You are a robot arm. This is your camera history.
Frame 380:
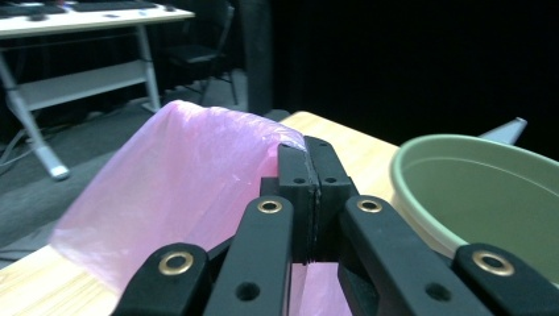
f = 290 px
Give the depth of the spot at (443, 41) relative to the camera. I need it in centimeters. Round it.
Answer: 114
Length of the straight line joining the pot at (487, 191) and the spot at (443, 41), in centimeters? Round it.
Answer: 100
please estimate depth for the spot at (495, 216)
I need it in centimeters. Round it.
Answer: 37
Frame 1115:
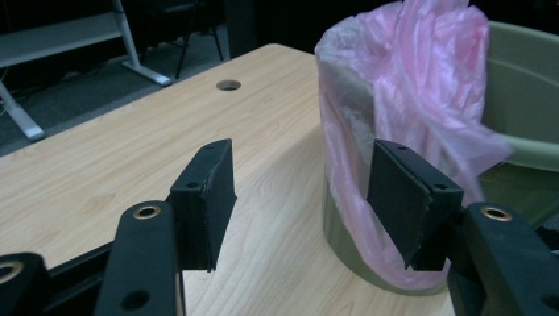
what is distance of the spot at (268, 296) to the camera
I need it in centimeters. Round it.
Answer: 26
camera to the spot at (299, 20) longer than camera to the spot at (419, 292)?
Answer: yes
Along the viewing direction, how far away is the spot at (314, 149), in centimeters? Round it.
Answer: 43
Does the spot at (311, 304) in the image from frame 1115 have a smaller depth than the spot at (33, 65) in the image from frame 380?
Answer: yes
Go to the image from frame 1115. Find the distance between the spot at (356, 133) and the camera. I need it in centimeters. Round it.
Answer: 19
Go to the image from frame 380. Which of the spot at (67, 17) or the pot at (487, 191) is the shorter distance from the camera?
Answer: pot at (487, 191)
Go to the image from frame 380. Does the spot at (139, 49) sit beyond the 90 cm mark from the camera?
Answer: yes
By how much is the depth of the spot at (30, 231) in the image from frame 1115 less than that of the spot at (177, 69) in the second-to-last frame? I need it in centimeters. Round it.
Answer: 212
